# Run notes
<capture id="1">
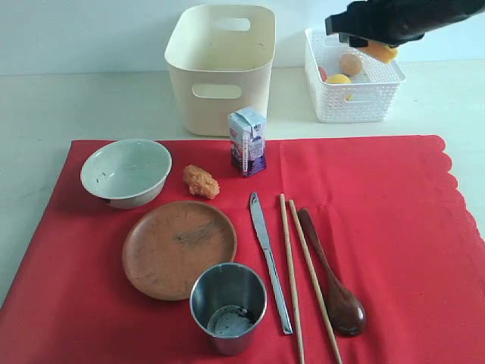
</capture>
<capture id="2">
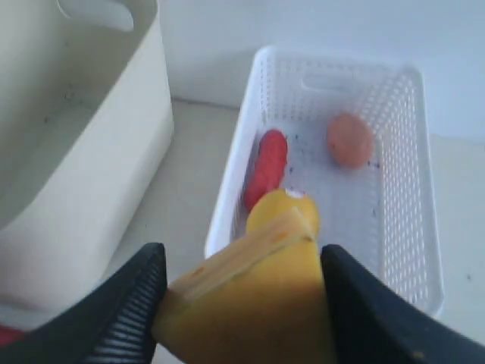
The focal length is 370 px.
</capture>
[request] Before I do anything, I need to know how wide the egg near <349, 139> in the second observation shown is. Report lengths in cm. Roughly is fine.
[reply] approximately 5 cm
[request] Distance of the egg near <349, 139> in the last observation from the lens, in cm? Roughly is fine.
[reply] approximately 35 cm
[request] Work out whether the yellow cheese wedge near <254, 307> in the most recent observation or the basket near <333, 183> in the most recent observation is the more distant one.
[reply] the basket
